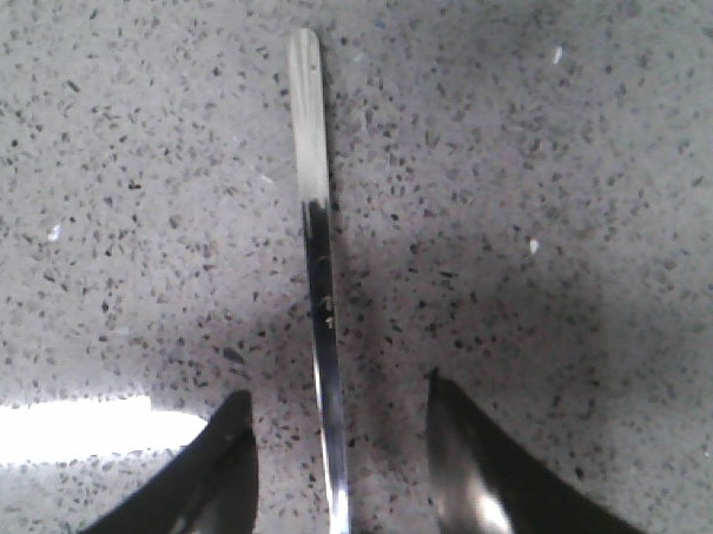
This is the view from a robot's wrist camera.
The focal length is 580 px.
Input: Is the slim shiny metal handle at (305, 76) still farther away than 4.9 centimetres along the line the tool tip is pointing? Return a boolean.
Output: true
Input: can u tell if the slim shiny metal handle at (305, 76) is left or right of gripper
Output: left
